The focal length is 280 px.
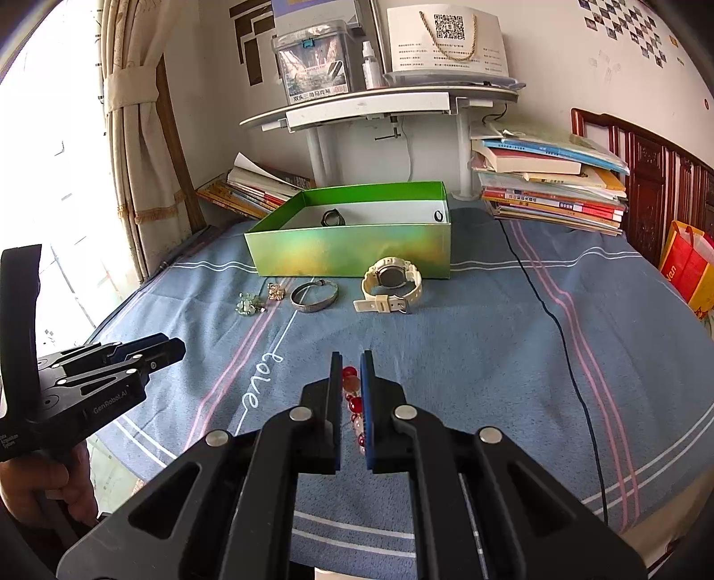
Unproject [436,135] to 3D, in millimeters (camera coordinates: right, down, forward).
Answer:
(202, -373, 565)

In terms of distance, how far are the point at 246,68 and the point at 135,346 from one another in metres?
0.753

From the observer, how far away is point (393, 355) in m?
0.246

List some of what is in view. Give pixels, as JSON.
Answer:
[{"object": "black cable", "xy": [557, 322]}]

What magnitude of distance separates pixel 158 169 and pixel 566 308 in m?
0.733

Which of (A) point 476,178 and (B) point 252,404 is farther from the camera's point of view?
(A) point 476,178

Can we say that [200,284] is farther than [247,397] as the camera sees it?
Yes

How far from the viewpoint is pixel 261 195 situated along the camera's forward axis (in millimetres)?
587

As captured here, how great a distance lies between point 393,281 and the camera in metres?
0.321

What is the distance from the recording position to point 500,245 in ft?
1.232

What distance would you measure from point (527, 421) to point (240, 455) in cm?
20.0

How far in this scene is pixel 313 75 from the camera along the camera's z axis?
0.415 meters

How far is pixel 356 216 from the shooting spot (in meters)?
0.496

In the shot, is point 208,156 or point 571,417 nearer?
point 571,417

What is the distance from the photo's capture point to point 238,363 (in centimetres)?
26.3

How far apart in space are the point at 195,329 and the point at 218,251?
0.821ft

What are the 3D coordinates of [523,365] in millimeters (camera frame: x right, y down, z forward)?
(152, 67, 204)

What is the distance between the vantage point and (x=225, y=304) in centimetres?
35.6
